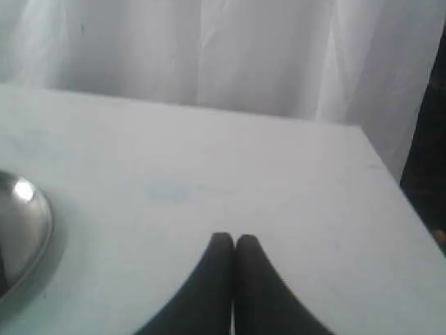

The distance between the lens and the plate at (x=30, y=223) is 16.7 inches.
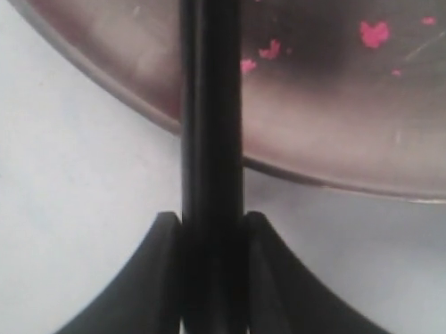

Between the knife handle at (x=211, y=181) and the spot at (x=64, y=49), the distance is 2.5 inches.
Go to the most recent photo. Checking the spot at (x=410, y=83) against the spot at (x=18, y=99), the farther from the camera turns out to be the spot at (x=18, y=99).
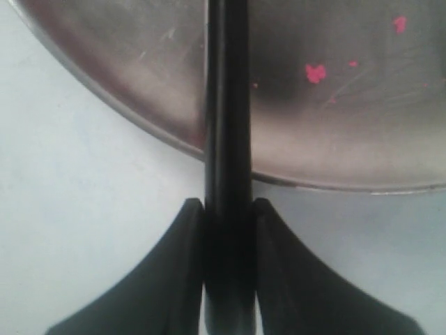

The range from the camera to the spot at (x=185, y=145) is 5.2 inches.
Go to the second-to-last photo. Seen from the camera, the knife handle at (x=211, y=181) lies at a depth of 4.4 inches.
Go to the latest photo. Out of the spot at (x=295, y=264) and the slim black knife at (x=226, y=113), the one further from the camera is the slim black knife at (x=226, y=113).
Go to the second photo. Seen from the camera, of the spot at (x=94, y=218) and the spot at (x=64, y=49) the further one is the spot at (x=94, y=218).
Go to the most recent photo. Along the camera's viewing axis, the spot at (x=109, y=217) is 6.0 inches out.
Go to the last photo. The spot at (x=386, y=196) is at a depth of 5.4 inches.
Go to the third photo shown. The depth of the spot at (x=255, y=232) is 4.3 inches.
